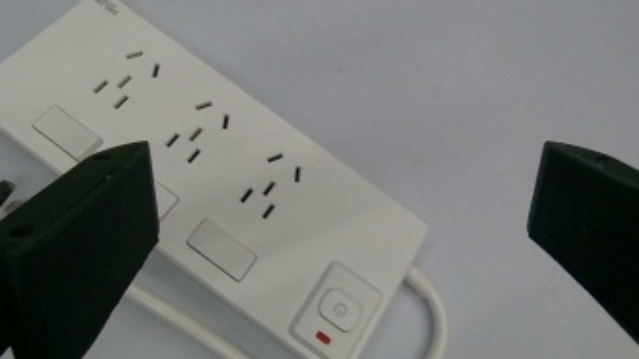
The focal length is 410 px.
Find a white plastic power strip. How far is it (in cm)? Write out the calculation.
Pixel: (200, 177)
Edges: (29, 44), (384, 305)
Apparent size = √((384 - 29)² + (305 - 44)²) = 441 px
Actual size ≈ 21.0 cm
Distance = focal length × actual size / apparent size = 410 × 21.0 / 441 = 19.5 cm
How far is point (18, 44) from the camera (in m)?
0.222
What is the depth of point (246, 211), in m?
0.191
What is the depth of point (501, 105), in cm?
26.9
